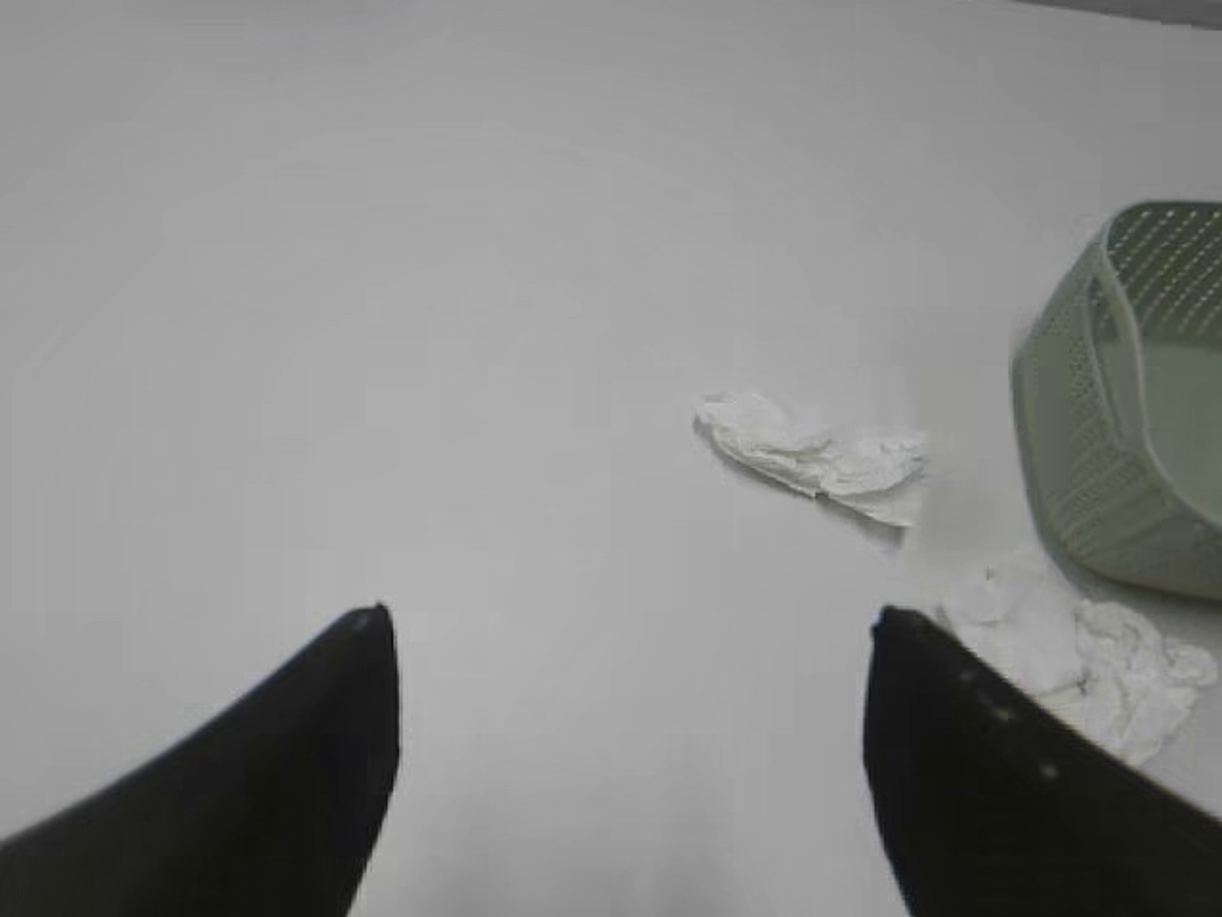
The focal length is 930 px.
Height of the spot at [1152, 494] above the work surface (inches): 3.2
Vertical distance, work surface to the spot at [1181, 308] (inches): 1.6
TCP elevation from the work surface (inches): 9.8
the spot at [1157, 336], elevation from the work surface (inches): 0.8
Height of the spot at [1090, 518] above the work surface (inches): 1.6
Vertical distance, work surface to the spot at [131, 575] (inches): 0.0
